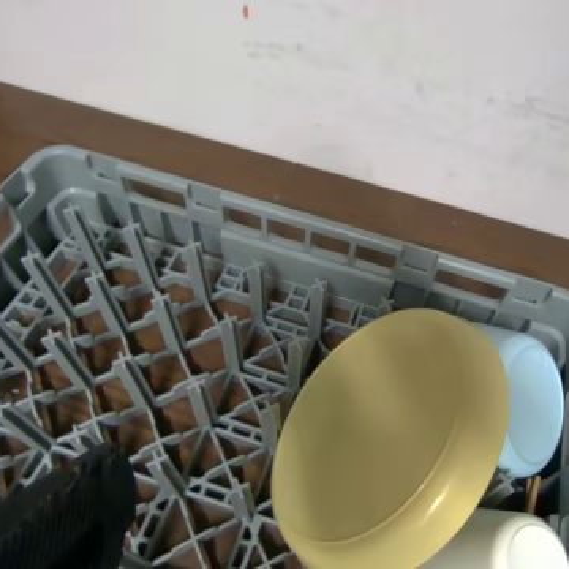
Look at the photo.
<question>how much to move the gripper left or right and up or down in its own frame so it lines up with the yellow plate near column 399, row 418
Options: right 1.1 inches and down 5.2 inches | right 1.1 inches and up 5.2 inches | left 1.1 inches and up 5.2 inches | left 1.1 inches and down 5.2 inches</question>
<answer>right 1.1 inches and down 5.2 inches</answer>
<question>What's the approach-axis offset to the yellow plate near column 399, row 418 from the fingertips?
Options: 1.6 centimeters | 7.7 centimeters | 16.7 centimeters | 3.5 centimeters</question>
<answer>16.7 centimeters</answer>
